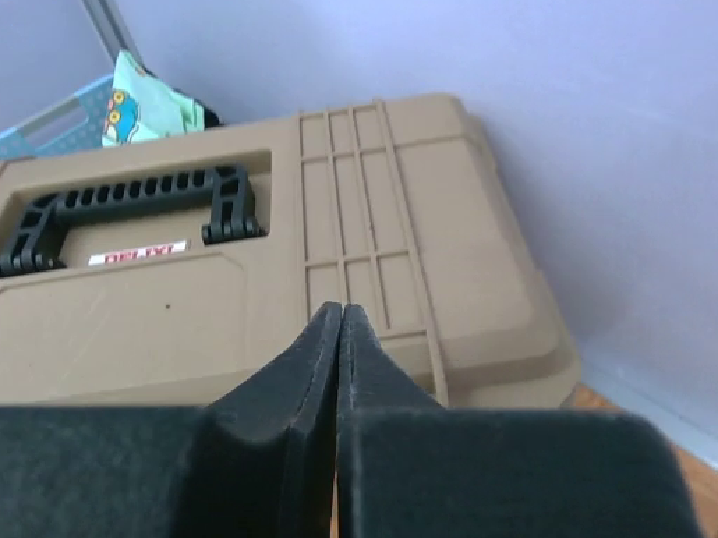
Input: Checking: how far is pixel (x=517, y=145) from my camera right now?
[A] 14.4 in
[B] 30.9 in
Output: [A] 14.4 in
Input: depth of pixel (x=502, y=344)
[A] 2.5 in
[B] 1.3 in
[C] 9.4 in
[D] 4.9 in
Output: [C] 9.4 in
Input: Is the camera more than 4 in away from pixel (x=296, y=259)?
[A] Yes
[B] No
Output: [A] Yes
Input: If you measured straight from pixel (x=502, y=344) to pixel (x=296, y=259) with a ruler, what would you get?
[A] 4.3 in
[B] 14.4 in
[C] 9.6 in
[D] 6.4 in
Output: [A] 4.3 in
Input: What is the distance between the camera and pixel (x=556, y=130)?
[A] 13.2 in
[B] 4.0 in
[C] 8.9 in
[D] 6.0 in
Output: [A] 13.2 in
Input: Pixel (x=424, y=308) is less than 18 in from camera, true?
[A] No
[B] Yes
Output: [B] Yes
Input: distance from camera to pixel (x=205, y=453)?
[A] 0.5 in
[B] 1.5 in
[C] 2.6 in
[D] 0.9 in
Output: [B] 1.5 in
